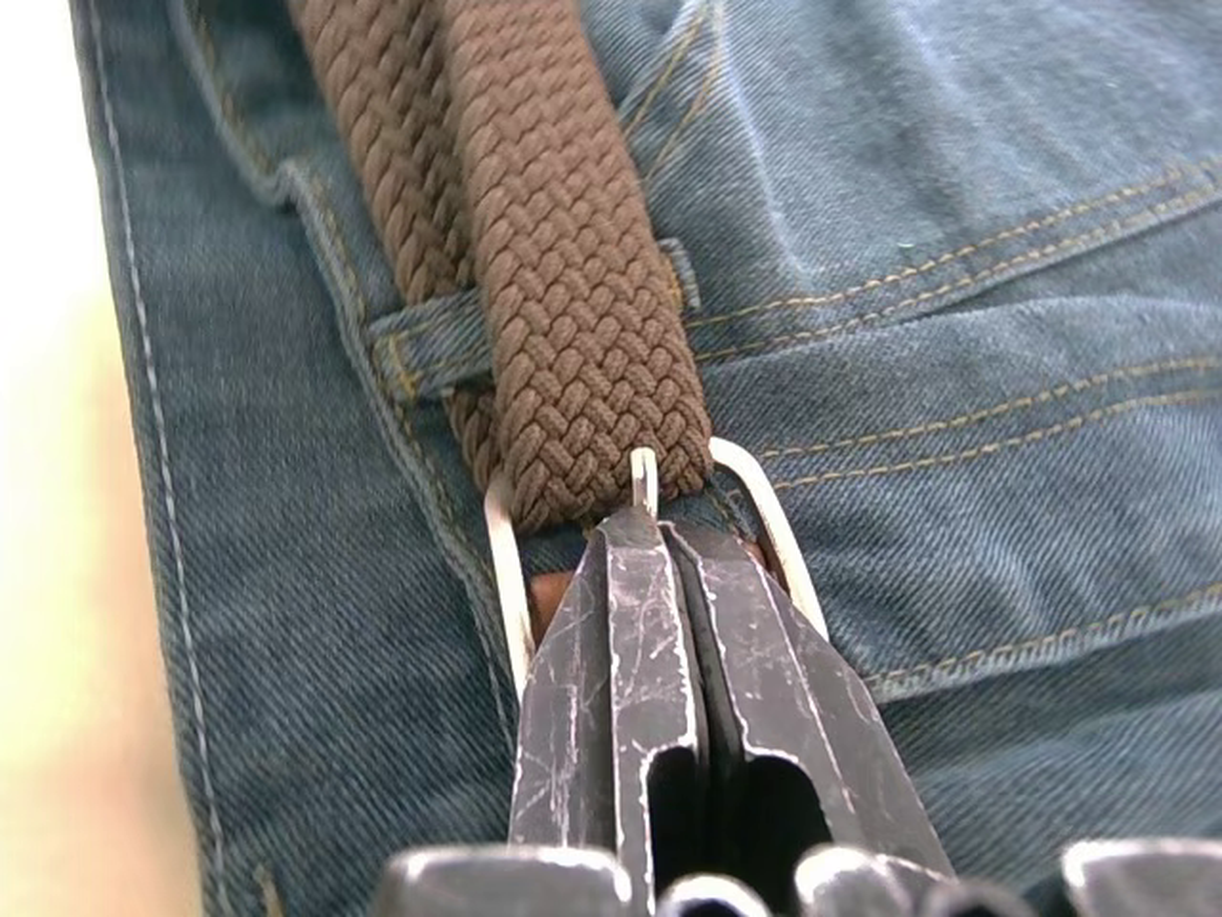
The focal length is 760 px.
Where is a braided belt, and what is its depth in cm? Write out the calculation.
Position in the image: (472, 109)
Edge pixels: (398, 280), (640, 192)
Apparent span = sqrt((640 - 398)^2 + (280 - 192)^2) = 258 px
Actual span: about 3.9 cm
Depth = focal length * actual span / apparent span = 760 * 3.9 / 258 = 11.5 cm
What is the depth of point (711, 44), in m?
0.130
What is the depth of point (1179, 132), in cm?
16.4
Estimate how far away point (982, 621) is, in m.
0.107
